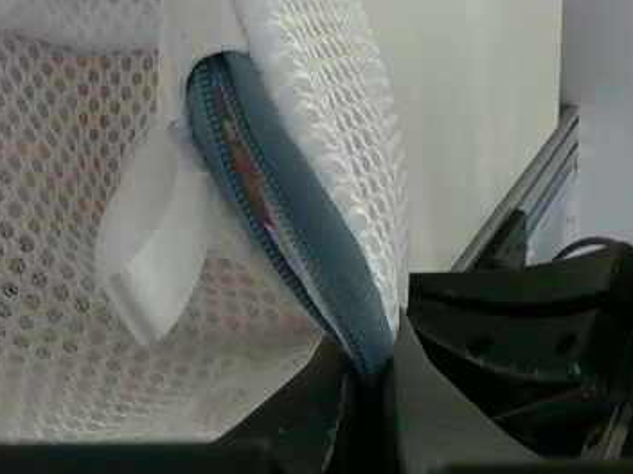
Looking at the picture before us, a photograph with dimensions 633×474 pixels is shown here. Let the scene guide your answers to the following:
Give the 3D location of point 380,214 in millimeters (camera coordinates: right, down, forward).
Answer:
(11, -4, 117)

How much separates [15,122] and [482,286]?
157 mm

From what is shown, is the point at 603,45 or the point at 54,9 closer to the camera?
the point at 54,9

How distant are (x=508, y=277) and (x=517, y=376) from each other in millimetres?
43

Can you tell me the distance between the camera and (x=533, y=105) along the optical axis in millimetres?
622

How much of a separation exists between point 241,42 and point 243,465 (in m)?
0.080

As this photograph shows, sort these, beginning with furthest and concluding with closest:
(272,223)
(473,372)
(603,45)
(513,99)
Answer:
(603,45) > (513,99) > (473,372) > (272,223)

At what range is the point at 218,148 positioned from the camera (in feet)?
0.342

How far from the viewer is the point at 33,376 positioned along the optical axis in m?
0.149

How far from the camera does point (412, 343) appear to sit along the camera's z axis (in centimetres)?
11.9

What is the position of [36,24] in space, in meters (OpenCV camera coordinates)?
(-0.056, -0.043, 0.147)

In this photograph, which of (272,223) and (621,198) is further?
(621,198)

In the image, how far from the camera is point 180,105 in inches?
4.22

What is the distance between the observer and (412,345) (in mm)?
118

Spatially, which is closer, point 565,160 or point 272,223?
point 272,223

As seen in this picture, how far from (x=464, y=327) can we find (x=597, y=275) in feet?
0.157

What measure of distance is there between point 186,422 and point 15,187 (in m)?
0.061

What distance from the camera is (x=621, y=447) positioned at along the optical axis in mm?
188

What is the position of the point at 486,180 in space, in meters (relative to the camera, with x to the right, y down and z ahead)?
(0.135, -0.045, 0.551)

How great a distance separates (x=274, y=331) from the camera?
15.6 cm

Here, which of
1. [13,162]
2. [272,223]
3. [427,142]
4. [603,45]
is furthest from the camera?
[603,45]

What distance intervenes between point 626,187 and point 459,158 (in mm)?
387

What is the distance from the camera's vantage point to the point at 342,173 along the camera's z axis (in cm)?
10.9
